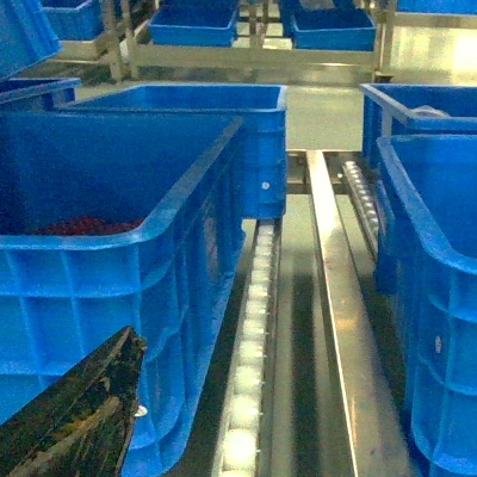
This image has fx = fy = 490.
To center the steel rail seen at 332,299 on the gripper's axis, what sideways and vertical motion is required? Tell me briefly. The gripper should go 1.8 cm right and 24.1 cm down.
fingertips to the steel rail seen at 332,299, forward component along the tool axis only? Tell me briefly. 32.7 cm along the approach axis.
